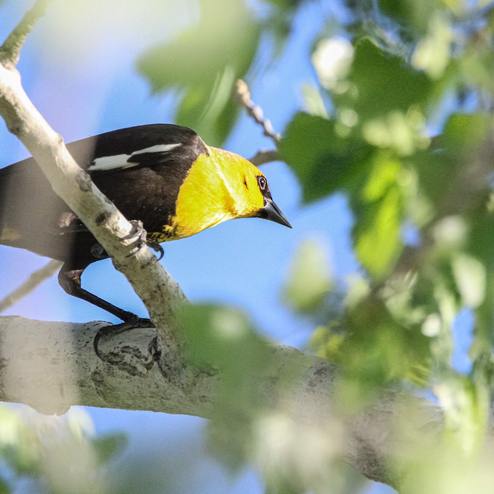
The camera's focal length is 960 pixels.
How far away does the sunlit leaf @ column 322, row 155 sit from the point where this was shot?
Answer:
37.4 centimetres
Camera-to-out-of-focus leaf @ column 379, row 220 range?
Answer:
37.9 centimetres
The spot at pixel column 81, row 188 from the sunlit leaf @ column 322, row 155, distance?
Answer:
12.4 centimetres
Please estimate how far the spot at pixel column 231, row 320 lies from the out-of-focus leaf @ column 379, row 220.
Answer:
8.8 centimetres
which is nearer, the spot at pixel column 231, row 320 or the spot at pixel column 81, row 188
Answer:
the spot at pixel column 231, row 320
